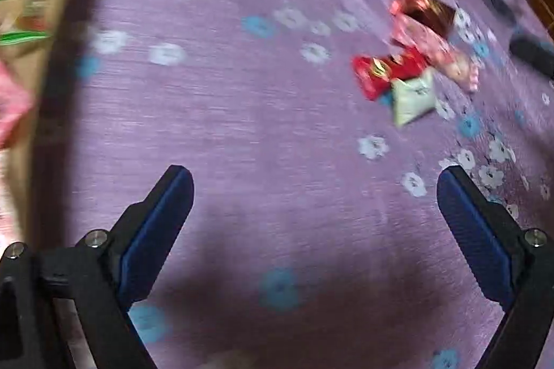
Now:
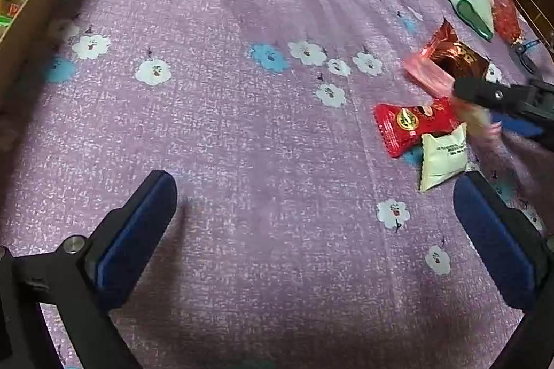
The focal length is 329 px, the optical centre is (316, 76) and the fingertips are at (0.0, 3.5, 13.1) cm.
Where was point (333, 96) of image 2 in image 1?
[316, 54]
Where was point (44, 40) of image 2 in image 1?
[64, 42]
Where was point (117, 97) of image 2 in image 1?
[141, 81]
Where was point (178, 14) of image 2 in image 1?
[178, 0]
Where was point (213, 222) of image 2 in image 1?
[231, 168]
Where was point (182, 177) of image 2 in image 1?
[205, 134]
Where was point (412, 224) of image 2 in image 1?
[390, 154]
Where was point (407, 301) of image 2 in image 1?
[390, 218]
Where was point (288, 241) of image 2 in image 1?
[290, 175]
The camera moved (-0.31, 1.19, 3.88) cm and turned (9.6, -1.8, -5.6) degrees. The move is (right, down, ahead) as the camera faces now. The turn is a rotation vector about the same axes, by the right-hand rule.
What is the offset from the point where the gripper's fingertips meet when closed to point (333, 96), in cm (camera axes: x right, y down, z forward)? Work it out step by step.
Match in image 1: (316, 54)
Lens distortion: too large to triangulate
Depth by eye ~ 20.3 cm
Right of the camera = (x - centre x) * depth / focal length = (333 - 316) * 20.3 / 329 = 1.0 cm
Down from the camera = (y - centre y) * depth / focal length = (96 - 76) * 20.3 / 329 = 1.2 cm
Offset = (right, down, depth) - fingertips = (1.0, 1.2, 20.3) - (0.0, 3.5, 13.1) = (1.0, -2.3, 7.2) cm
If I closed now, would that point be between the fingertips? no
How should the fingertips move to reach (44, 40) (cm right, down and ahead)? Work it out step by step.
Match in image 1: (64, 42)
Lens distortion: too large to triangulate
Depth by eye ~ 13.3 cm
Right of the camera ~ -14.8 cm
Down from the camera ~ -1.9 cm
Offset = (right, down, depth) - fingertips = (-14.8, -1.9, 13.3) - (0.0, 3.5, 13.1) = (-14.8, -5.4, 0.2) cm
If I closed now, would that point be between the fingertips? no
